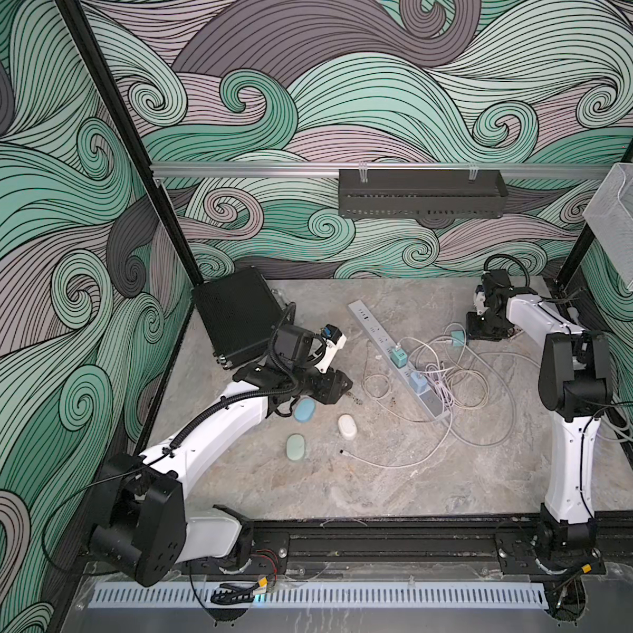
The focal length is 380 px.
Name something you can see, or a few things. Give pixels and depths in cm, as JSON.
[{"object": "white usb cable", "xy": [413, 420], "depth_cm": 93.3}, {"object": "green earbud case", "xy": [296, 444], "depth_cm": 87.5}, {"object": "black base rail", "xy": [508, 544], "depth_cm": 75.2}, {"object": "white earbud case", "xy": [347, 425], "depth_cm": 90.2}, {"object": "white slotted cable duct", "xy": [182, 599], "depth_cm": 70.7}, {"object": "thin white earphone cable", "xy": [363, 376], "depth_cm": 100.7}]
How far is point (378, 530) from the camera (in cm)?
77.8
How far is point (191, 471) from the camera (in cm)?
45.0
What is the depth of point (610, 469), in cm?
86.1
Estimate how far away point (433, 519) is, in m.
0.82
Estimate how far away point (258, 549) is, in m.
0.75
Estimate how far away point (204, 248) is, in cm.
118.4
